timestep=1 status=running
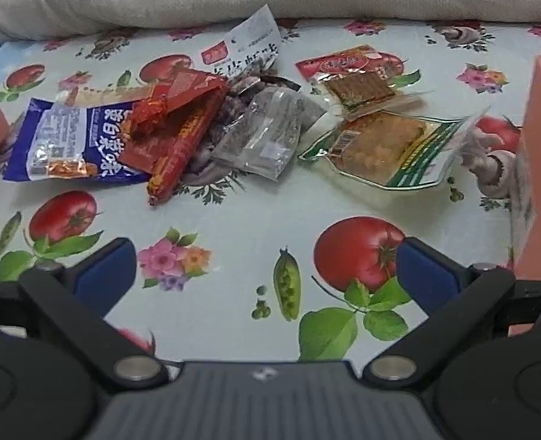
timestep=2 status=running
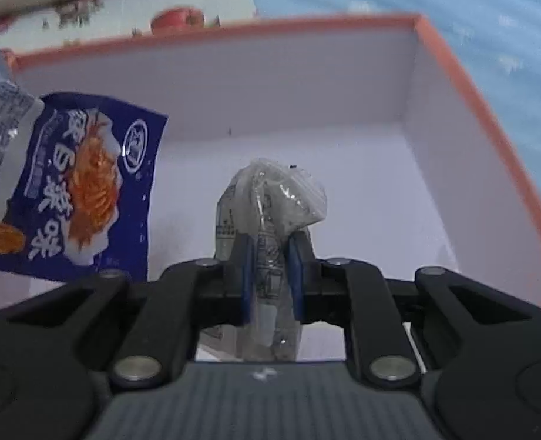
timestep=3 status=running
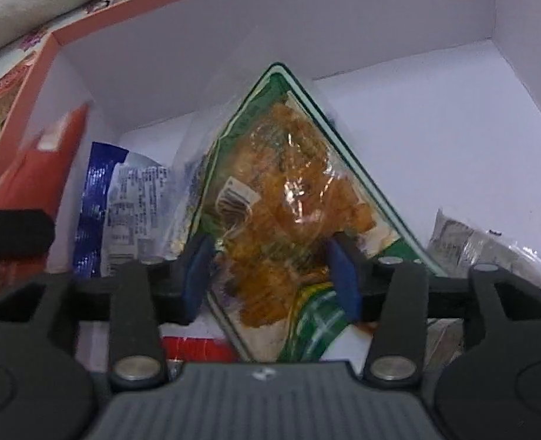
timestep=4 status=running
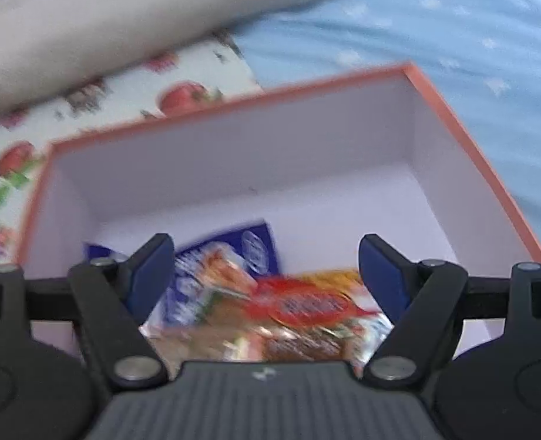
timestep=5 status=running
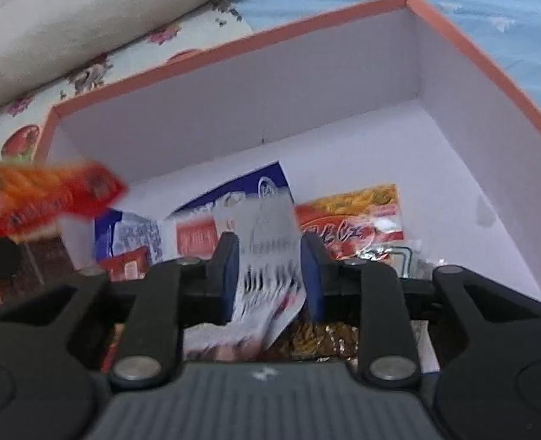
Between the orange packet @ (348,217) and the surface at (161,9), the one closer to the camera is the orange packet @ (348,217).
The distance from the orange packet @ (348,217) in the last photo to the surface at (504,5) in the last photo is 408 millimetres.
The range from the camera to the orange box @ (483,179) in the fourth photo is 267 millimetres.
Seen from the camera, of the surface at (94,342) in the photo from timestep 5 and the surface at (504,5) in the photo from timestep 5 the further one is the surface at (504,5) in the photo from timestep 5.
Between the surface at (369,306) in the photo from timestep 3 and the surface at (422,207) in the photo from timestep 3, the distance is 178 millimetres.
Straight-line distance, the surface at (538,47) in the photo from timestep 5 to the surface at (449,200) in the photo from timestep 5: 244 millimetres.
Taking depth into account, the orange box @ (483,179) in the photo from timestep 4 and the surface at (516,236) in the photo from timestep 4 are 49 millimetres apart.
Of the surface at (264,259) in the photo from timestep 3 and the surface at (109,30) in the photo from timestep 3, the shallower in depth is the surface at (264,259) in the photo from timestep 3.
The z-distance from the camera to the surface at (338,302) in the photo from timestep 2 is 98 millimetres.
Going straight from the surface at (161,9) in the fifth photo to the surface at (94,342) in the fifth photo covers 620 millimetres.
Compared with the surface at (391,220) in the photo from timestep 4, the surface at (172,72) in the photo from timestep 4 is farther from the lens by 200 millimetres.
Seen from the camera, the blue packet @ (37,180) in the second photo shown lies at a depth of 189 millimetres.
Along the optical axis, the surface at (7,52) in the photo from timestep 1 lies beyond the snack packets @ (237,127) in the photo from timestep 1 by 254 millimetres.
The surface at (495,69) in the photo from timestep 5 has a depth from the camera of 239 millimetres.
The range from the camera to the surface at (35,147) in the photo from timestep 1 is 381 millimetres.
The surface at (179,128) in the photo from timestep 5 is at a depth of 380 millimetres.
